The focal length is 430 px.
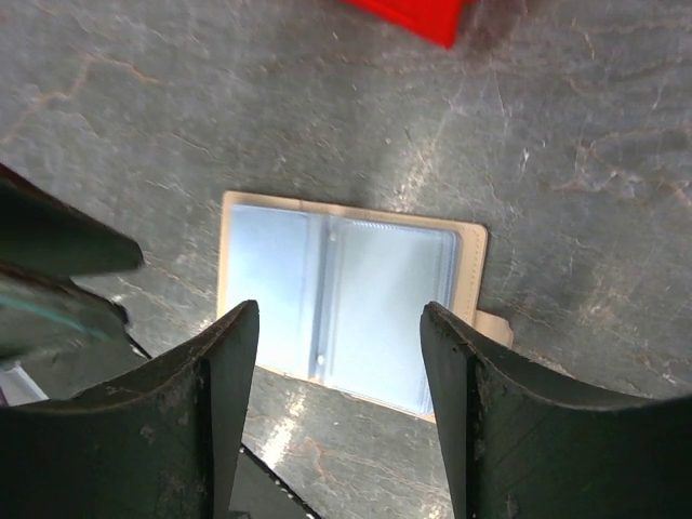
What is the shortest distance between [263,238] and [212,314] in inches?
2.94

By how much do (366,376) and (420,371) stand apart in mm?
31

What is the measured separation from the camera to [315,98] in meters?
0.23

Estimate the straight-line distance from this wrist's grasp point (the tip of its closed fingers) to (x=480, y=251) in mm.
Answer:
85

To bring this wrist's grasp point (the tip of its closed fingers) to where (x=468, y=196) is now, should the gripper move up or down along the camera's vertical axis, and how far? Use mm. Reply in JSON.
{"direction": "up", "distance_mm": 48}

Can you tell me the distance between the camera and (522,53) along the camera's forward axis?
18.2cm

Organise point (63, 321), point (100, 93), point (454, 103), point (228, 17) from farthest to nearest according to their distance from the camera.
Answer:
point (100, 93)
point (228, 17)
point (454, 103)
point (63, 321)

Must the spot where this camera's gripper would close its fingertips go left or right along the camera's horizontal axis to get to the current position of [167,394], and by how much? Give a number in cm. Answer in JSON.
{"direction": "left", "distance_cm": 2.9}

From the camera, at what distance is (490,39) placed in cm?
18.7

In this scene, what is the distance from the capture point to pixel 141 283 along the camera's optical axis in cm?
31.1

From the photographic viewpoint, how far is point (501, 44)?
0.607 feet

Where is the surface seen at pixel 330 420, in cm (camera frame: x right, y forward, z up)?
(-0.8, 25.1, -9.4)

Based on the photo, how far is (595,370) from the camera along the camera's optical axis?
184mm

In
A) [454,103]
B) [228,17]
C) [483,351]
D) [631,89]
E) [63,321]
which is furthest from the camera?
[228,17]

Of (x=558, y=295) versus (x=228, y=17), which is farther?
(x=228, y=17)

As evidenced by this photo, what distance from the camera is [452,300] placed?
0.673ft

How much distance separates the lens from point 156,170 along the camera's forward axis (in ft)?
0.95

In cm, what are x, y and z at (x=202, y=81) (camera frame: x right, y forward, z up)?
(-8.8, 26.2, 11.2)

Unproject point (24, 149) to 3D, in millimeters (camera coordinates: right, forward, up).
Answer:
(-274, 359, 95)

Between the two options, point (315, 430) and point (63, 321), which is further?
point (315, 430)

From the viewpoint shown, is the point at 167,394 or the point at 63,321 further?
the point at 63,321

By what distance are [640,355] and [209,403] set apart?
175mm

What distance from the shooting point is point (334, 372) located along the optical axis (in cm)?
23.9

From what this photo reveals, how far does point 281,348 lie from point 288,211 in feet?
0.27

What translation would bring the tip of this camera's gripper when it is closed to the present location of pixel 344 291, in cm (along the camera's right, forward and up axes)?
(0.2, 7.9, 0.1)

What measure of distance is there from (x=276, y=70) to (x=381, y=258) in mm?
123

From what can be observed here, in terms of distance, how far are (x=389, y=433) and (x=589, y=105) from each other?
0.613ft
